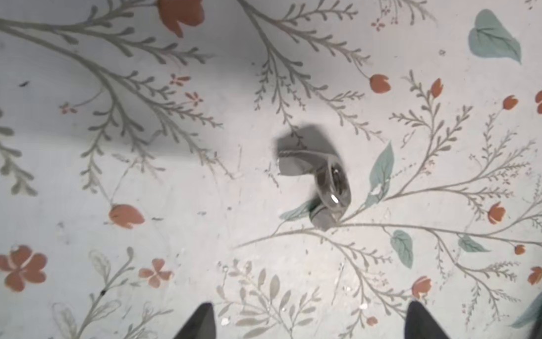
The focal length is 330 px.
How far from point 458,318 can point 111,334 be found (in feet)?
0.569

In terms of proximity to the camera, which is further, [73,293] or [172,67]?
[73,293]

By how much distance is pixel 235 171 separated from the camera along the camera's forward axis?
0.447 ft

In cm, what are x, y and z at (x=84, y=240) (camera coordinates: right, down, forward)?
(-6.8, 2.3, 13.7)

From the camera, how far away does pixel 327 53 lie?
125mm

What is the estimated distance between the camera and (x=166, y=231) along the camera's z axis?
141mm

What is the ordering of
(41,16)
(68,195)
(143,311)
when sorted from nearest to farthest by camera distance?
(41,16)
(68,195)
(143,311)

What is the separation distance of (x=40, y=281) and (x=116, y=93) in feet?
0.240

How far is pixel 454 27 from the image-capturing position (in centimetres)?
12.9

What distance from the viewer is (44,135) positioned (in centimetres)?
12.2

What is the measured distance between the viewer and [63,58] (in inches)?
4.50

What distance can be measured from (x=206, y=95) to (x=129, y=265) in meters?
0.070

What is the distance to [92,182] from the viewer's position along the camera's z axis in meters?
0.130

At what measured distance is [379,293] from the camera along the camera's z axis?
17.0cm

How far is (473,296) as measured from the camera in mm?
182

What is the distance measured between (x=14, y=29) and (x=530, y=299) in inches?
10.77

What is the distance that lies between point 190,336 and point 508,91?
15.8cm

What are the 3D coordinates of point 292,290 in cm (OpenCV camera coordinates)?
(1.1, 5.1, 16.1)

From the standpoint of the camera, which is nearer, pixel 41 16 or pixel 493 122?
pixel 41 16

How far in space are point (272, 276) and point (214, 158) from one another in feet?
0.191

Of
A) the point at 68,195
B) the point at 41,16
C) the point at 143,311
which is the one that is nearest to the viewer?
the point at 41,16

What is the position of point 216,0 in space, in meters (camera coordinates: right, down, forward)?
(-0.019, -0.055, 0.114)
